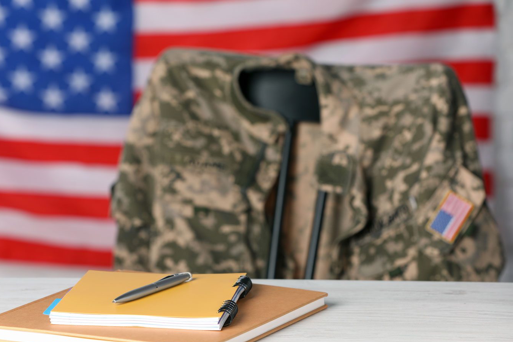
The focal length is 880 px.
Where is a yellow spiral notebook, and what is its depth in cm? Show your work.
Pixel: (152, 306)
Edge pixels: (53, 308), (241, 294)
Apparent span = sqrt((241 - 53)^2 + (308 - 294)^2) = 189 px
Actual span ≈ 18.2 cm
Depth = focal length * actual span / apparent span = 880 * 18.2 / 189 = 84.7 cm
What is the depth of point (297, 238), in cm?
152.7
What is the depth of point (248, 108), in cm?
147.7
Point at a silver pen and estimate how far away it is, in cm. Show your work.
Pixel: (154, 287)
Edge pixels: (113, 301), (191, 274)
Apparent span = sqrt((191 - 113)^2 + (301 - 274)^2) = 83 px
Actual span ≈ 8.5 cm
Depth = focal length * actual span / apparent span = 880 * 8.5 / 83 = 90.1 cm
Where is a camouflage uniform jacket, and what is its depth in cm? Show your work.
Pixel: (354, 160)
Edge pixels: (120, 163), (482, 183)
Apparent span = sqrt((482 - 120)^2 + (183 - 163)^2) = 363 px
Actual span ≈ 61.4 cm
Depth = focal length * actual span / apparent span = 880 * 61.4 / 363 = 148.8 cm
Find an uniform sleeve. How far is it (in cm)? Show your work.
Pixel: (484, 225)
Edge pixels: (451, 69), (480, 279)
Apparent span = sqrt((480 - 451)^2 + (279 - 69)^2) = 212 px
Actual span ≈ 35.0 cm
Depth = focal length * actual span / apparent span = 880 * 35.0 / 212 = 145.3 cm
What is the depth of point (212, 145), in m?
1.527
